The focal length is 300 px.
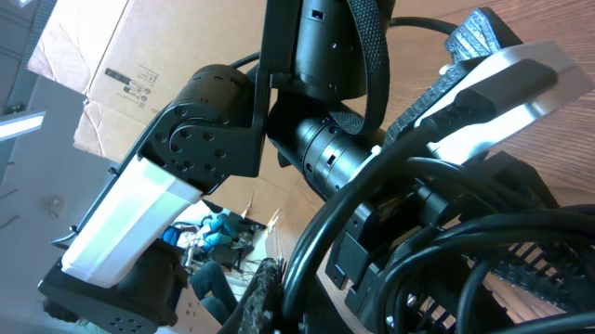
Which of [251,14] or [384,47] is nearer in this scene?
[384,47]

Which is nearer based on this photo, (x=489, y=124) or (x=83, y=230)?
(x=489, y=124)

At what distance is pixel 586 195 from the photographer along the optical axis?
285 mm

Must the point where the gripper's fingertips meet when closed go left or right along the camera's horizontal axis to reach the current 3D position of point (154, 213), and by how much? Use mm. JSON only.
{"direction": "left", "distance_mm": 108}

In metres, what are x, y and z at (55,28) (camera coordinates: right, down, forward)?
(-0.631, -0.362, 0.787)

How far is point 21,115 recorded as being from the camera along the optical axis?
8.749ft

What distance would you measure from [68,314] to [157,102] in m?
0.675

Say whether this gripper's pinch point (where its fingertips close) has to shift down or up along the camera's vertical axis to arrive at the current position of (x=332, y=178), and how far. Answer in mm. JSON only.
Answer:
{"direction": "up", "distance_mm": 27}

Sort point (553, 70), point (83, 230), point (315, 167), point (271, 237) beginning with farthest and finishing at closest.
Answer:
point (271, 237), point (83, 230), point (315, 167), point (553, 70)

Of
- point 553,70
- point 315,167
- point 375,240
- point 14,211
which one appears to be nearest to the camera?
point 553,70

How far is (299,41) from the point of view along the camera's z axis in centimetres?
16.2

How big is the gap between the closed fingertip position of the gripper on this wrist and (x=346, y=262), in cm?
5.6

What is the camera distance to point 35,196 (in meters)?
2.955

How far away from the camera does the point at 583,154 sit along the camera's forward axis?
302 millimetres

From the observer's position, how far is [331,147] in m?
0.177

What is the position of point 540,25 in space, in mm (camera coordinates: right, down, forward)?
(341, -195, 416)

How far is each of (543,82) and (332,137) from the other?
0.335 ft

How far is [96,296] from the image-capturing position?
0.286m

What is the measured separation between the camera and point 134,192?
22.1 cm

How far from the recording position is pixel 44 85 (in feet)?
9.147

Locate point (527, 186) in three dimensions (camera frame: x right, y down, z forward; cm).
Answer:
(11.4, 1.0, 14.7)

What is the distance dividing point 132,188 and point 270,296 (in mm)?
187

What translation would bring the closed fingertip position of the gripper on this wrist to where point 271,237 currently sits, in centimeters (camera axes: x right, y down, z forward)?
(-7.4, 19.4, 86.9)

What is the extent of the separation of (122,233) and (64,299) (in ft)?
0.340

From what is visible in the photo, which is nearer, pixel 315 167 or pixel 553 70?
pixel 553 70

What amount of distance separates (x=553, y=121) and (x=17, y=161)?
389.2 cm

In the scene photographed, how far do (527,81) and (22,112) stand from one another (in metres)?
3.725
